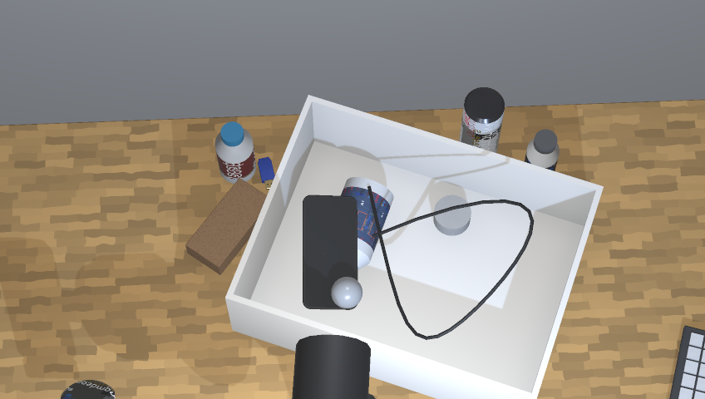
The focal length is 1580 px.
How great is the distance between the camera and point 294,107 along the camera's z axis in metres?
2.945

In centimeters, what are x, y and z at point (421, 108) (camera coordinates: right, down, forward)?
(13.0, -17.1, 296.8)

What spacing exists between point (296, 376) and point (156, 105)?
137.2 cm

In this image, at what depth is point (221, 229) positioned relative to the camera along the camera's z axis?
6.854 feet

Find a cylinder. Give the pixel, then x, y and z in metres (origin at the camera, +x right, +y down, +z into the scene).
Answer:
[454,218], at (0.135, 0.025, 2.099)

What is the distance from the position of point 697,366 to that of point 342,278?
469mm

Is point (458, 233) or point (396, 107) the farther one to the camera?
point (396, 107)

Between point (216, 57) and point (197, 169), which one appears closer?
point (197, 169)

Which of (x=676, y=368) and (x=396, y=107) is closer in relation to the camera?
(x=676, y=368)

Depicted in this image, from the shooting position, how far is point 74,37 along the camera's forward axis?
2680 millimetres

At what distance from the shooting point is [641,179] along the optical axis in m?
2.150

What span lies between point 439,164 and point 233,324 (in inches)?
13.61

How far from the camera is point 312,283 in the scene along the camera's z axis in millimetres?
2009

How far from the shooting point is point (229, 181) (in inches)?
84.63

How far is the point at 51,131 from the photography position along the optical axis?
7.163 feet

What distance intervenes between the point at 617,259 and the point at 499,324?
0.607 feet

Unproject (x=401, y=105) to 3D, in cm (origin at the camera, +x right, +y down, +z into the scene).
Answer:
(9.1, -17.5, 295.5)

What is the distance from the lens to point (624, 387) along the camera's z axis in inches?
79.90
